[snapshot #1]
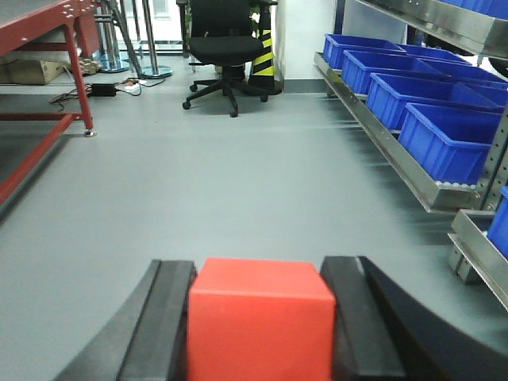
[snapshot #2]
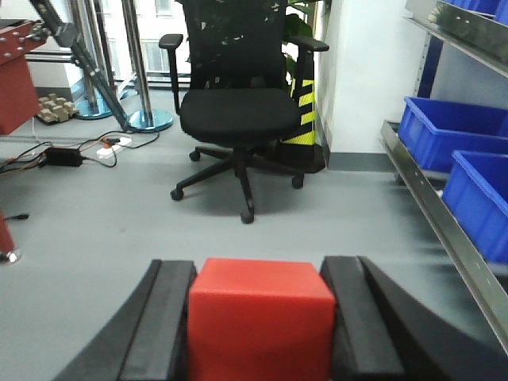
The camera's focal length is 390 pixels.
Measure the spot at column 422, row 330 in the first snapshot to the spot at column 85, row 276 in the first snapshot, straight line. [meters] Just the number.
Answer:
1.57
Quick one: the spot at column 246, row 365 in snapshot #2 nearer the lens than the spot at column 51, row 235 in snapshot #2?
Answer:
Yes.
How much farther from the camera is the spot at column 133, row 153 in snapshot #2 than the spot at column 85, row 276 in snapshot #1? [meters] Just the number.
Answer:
0.79
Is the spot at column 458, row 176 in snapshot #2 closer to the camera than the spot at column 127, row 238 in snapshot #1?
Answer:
Yes.
